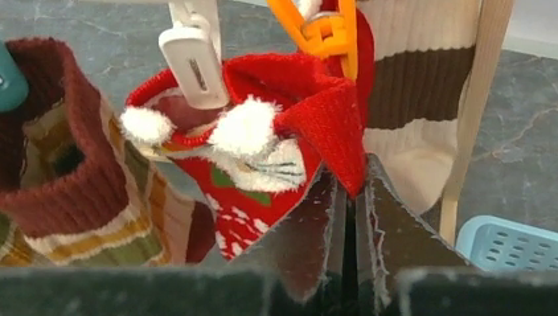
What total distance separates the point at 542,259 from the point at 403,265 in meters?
0.37

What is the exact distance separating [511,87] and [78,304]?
546 mm

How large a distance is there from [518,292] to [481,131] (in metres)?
0.51

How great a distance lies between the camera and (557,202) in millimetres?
466

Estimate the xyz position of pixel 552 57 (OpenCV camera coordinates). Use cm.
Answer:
(27.2, -9.9, 53.2)

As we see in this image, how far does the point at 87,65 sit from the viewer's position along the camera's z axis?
616mm

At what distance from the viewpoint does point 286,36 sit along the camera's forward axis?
59.3 cm

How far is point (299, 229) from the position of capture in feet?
0.31

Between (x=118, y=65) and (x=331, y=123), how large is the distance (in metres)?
0.53

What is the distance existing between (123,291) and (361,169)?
0.09 meters

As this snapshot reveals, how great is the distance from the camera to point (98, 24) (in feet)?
2.11

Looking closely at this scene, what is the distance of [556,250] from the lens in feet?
1.24

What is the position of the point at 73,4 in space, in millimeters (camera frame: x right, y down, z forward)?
(-228, -173, 662)

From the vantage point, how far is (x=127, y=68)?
1.987 feet

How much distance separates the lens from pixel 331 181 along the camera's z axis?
4.72 inches

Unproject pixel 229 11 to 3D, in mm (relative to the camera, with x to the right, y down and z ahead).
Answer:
(-53, -161, 624)

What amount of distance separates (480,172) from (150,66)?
345mm

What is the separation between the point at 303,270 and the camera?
0.08 metres
